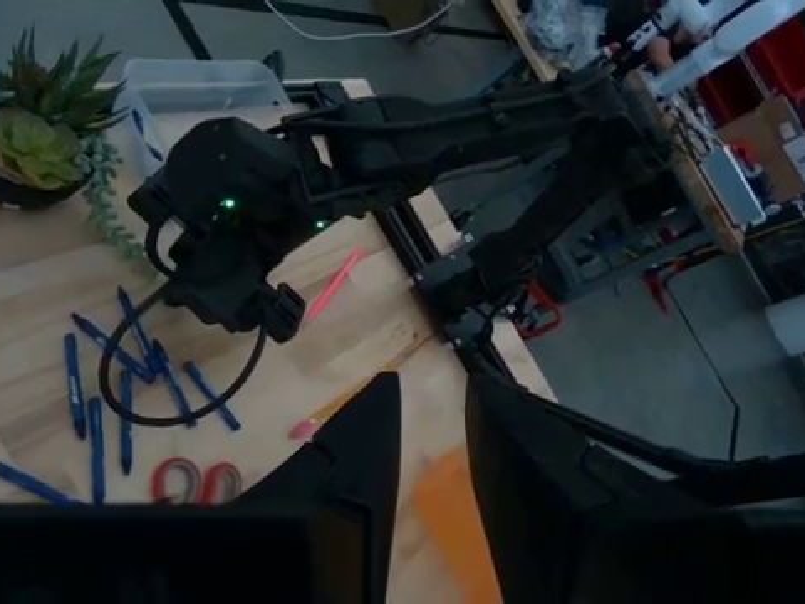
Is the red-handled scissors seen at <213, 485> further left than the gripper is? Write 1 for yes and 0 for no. 1
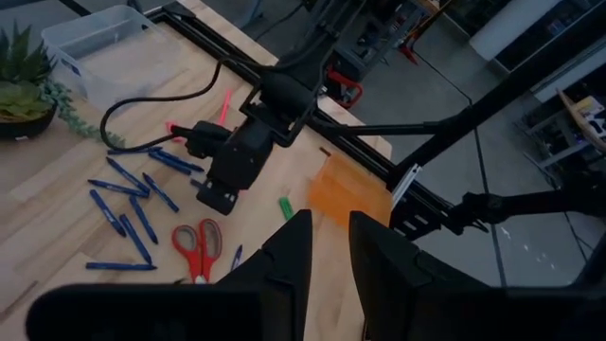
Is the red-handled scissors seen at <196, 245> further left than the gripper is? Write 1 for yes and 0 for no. 1
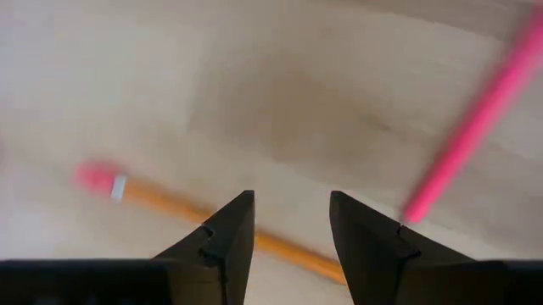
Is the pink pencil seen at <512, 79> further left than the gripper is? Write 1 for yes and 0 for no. 0
